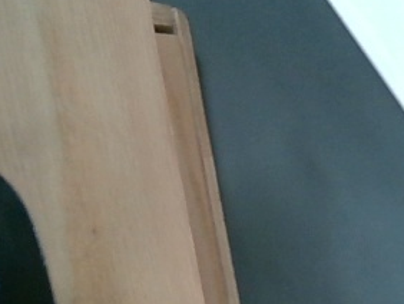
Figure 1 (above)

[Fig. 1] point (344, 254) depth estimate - 35.6 centimetres
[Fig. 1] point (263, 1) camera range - 36.5 centimetres
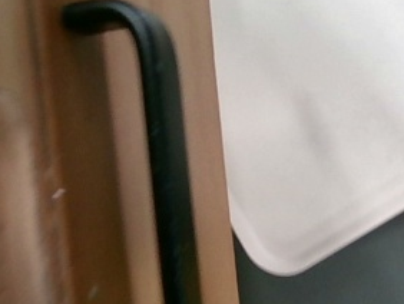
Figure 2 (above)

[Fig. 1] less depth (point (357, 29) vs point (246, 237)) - Point (357, 29)
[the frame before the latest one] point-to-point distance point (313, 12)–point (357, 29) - 3.2 centimetres
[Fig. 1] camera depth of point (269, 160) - 37.9 centimetres
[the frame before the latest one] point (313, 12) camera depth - 34.7 centimetres
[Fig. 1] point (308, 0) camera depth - 34.8 centimetres
